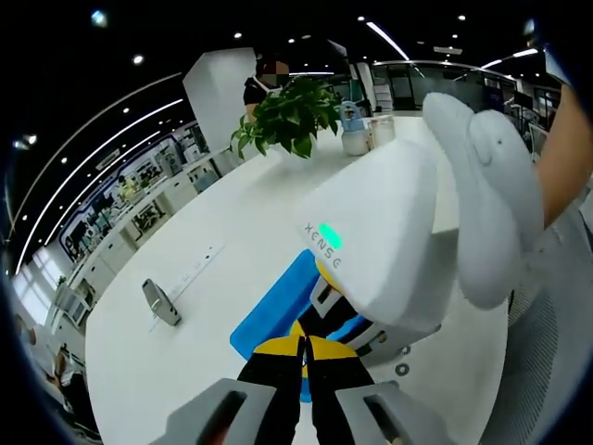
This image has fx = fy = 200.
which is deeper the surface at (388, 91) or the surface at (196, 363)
The surface at (388, 91).
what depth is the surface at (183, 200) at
About 2077 mm from the camera.
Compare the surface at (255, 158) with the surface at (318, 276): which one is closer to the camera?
The surface at (318, 276), by the look of it.
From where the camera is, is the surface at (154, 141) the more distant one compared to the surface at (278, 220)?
yes
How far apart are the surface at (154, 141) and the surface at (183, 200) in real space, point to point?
They're about 3118 mm apart.
